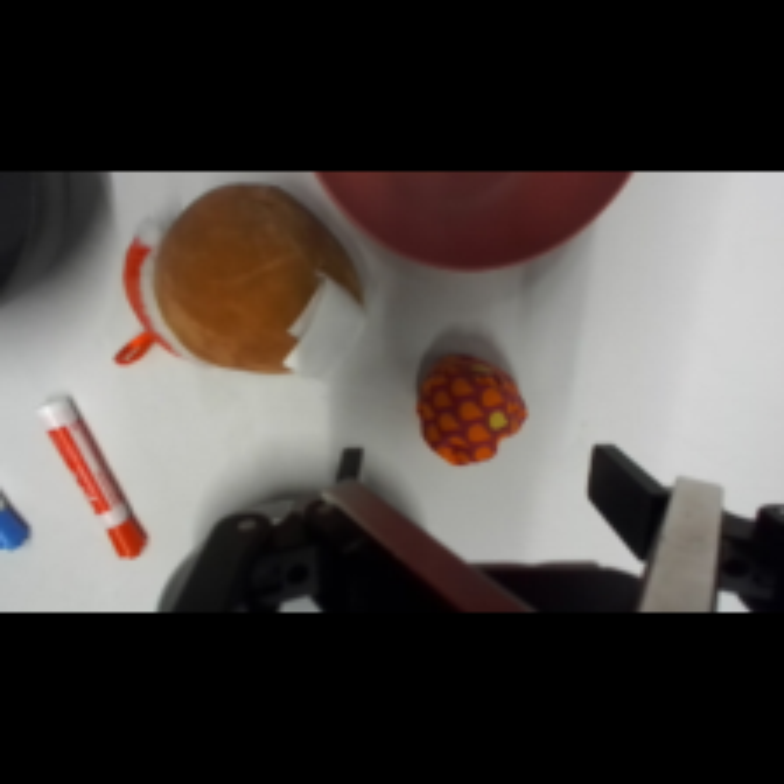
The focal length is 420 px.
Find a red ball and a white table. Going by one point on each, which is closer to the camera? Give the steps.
Red ball: at (470, 407), depth ≈ 23.0 cm
White table: at (684, 334), depth ≈ 27.8 cm
Comparison: 23.0 < 27.8
Closer to the camera: red ball
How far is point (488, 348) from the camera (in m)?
0.276
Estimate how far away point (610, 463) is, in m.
0.130
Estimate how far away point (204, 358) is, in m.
0.219
